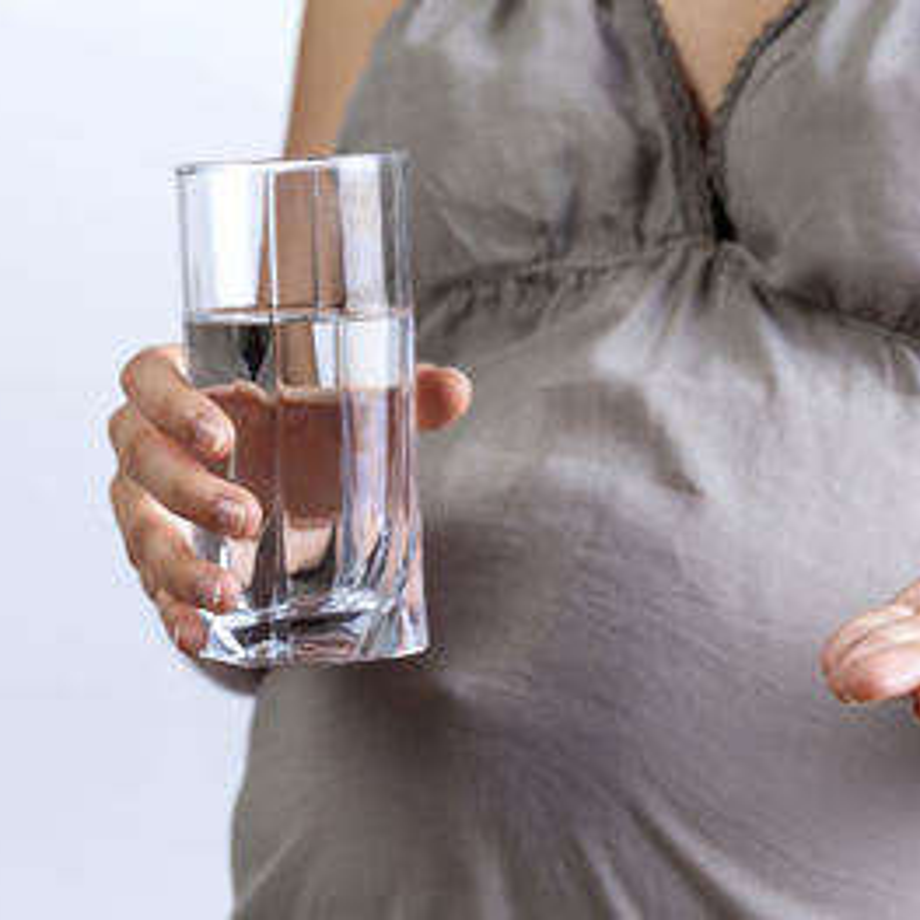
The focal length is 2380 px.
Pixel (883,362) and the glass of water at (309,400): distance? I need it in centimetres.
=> I'd say 22.1 centimetres.
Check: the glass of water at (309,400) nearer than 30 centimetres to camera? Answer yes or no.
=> No.
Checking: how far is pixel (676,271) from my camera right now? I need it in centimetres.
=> About 84.3 centimetres.
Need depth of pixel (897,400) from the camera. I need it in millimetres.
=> The camera is 802 millimetres from pixel (897,400).
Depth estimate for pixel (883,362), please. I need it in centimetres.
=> Pixel (883,362) sits about 81.1 centimetres away.
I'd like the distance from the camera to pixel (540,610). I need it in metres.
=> 0.759 metres, roughly.
